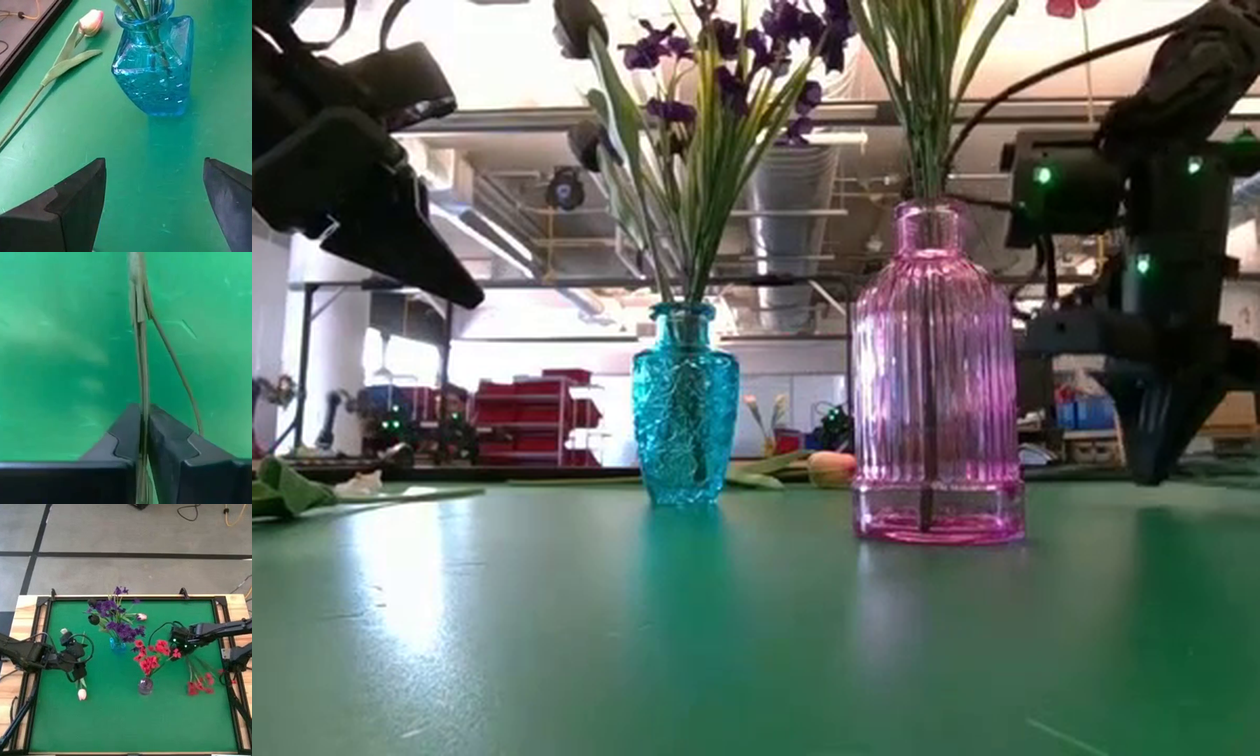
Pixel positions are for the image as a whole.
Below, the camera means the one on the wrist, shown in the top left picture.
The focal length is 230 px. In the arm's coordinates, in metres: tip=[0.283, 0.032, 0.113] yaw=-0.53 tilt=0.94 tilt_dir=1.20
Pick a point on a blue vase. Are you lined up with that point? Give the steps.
Blue vase: pixel (153, 66)
Spot straight below the gripper: (176, 218)
Offset right in the image ≈ -0.002 m
Offset up in the image ≈ 0.101 m
Image right, in the arm's axes = (cos(yaw), sin(yaw)) = (cos(-0.53), sin(-0.53)) = (0.863, -0.506)
Image up, in the arm's axes = (-sin(yaw), cos(yaw)) = (0.506, 0.863)
Move = offset right · image right + offset up · image up = -0.002 · (0.863, -0.506) + 0.101 · (0.506, 0.863) = (0.049, 0.088) m
Target = tip + move = (0.283, 0.032) + (0.049, 0.088) = (0.332, 0.120) m
Length of the move = √(0.049² + 0.088²) = 0.101 m
Lined up (within 0.02 m)? 0.101 ≥ 0.02, so no
